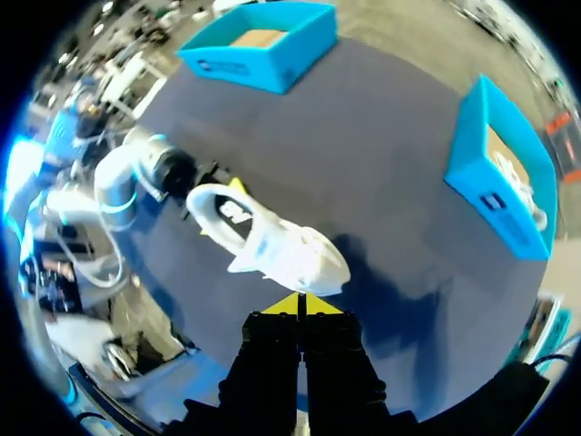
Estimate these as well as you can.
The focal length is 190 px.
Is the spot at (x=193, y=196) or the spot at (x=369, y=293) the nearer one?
the spot at (x=193, y=196)

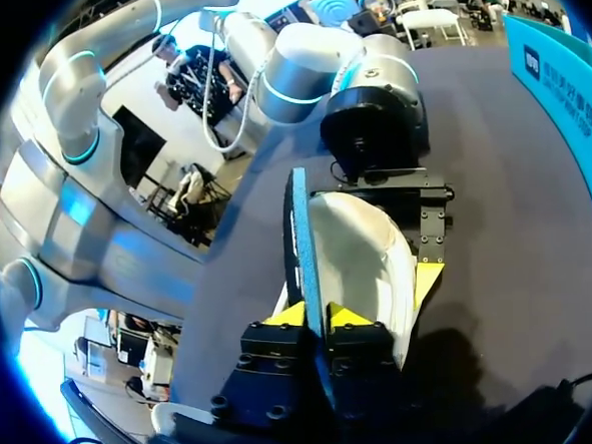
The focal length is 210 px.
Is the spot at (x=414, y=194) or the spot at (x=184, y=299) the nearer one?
the spot at (x=414, y=194)

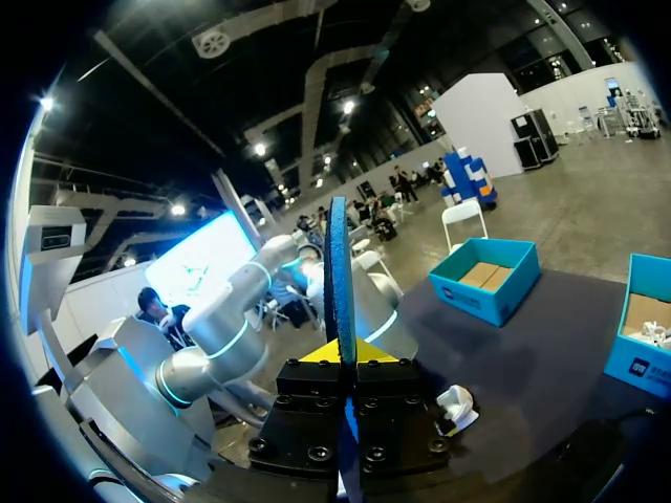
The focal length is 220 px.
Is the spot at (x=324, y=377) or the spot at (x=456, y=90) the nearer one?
the spot at (x=324, y=377)

